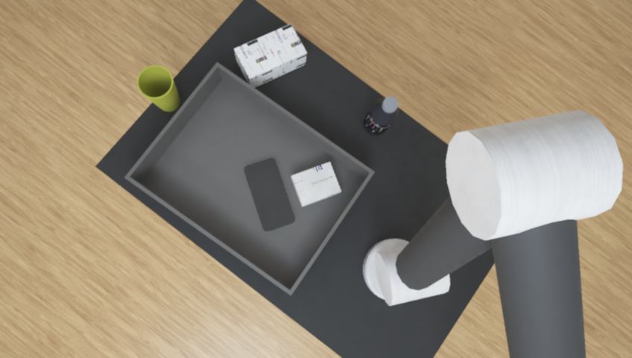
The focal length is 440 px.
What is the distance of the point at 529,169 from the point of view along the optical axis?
1.159ft

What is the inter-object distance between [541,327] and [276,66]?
710mm

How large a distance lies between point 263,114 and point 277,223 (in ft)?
0.804

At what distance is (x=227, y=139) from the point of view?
3.179ft

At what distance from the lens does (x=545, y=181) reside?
13.91 inches

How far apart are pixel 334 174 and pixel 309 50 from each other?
0.302 m

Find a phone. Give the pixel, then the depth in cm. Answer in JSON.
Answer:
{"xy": [269, 195], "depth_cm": 94.9}

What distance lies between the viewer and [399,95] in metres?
1.697

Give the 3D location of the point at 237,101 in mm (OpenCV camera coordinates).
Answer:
(-175, -174, 985)

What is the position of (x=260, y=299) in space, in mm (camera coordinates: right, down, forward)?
(-193, 418, 1532)

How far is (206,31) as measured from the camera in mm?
1672

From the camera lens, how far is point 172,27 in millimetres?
1663

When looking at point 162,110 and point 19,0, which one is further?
point 19,0

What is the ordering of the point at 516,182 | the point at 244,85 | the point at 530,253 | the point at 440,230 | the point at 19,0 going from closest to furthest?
the point at 516,182 < the point at 530,253 < the point at 440,230 < the point at 244,85 < the point at 19,0

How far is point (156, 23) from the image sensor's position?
166.0 centimetres

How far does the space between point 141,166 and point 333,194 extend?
39.6cm

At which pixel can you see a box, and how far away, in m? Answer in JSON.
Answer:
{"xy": [270, 56], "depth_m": 0.945}

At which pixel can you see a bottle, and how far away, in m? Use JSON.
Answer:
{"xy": [381, 115], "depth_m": 0.891}

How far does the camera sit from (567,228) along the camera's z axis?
388 millimetres

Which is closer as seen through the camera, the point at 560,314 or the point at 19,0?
the point at 560,314
